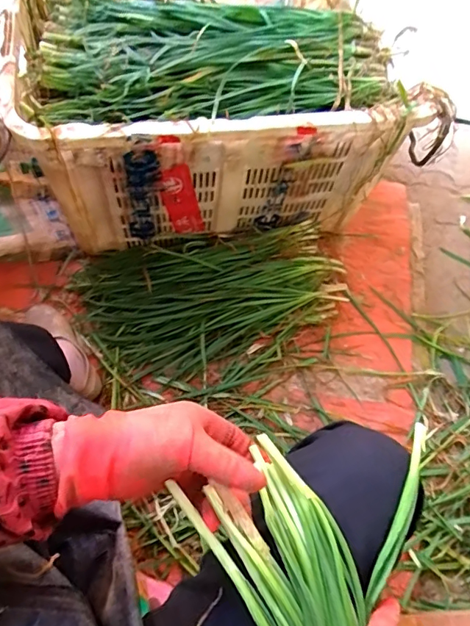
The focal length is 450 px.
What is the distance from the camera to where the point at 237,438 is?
1.206 feet

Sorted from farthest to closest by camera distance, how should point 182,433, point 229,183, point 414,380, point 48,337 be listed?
point 414,380, point 229,183, point 48,337, point 182,433

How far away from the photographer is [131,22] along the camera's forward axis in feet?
2.42

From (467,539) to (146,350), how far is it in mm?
621

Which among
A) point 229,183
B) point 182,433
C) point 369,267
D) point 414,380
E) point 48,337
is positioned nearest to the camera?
point 182,433

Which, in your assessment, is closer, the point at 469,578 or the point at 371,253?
the point at 469,578

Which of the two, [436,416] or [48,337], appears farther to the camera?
[436,416]

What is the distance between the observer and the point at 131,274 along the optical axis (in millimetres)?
872

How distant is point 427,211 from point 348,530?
85.4cm

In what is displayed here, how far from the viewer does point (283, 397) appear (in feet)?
2.75

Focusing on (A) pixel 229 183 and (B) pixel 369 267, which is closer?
(A) pixel 229 183

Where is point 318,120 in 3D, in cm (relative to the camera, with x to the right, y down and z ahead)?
(12.0, -27.8, 66.4)

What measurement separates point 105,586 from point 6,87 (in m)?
0.64

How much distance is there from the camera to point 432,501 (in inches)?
29.76

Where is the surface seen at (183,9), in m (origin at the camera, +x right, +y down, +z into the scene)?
(-0.088, -0.514, 0.774)

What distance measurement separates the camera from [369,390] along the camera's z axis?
33.71 inches

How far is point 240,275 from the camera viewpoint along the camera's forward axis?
2.824 ft

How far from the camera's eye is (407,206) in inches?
40.20

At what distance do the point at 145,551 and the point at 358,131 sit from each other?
0.73 metres

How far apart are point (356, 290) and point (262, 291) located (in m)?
0.21

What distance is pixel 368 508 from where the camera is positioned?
361 mm

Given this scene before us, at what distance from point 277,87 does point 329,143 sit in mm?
122

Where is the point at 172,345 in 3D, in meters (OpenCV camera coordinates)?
(-0.117, 0.061, 0.838)
